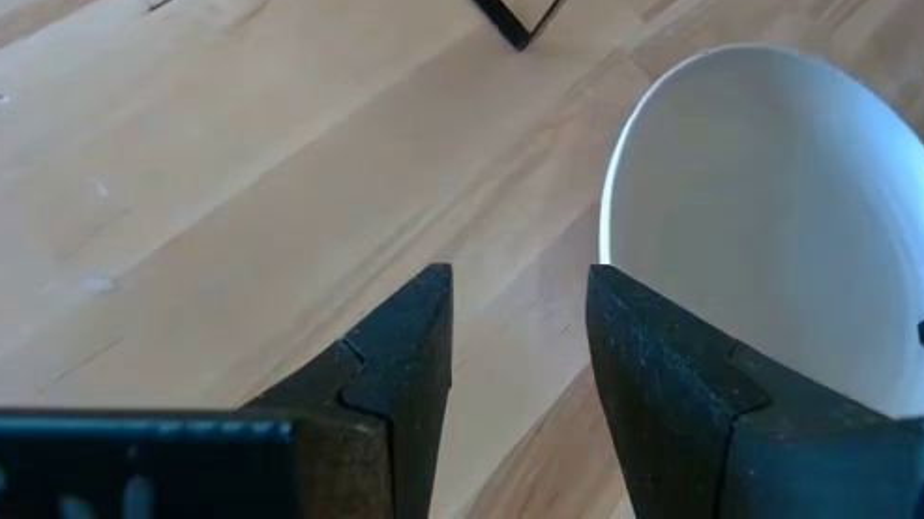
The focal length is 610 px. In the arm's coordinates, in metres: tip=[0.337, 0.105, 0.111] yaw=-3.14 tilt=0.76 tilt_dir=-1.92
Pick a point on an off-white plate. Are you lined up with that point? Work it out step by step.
Off-white plate: pixel (788, 222)
Spot straight below the gripper: (399, 351)
Error right in the picture ~ 0.184 m
Error up in the picture ~ 0.064 m
Picture right, in the arm's axes = (cos(yaw), sin(yaw)) = (cos(-3.14), sin(-3.14)) = (-1.000, -0.002)
Picture up, in the arm's axes = (-sin(yaw), cos(yaw)) = (0.002, -1.000)
Move = error right * picture right + error up * picture up = 0.184 * (-1.000, -0.002) + 0.064 * (0.002, -1.000) = (-0.184, -0.064) m
Target = tip + move = (0.337, 0.105) + (-0.184, -0.064) = (0.153, 0.041) m
Distance to move = sqrt((-0.184)**2 + (-0.064)**2) = 0.195 m
Lined up (within 0.02 m)? 0.195 >= 0.02, so no
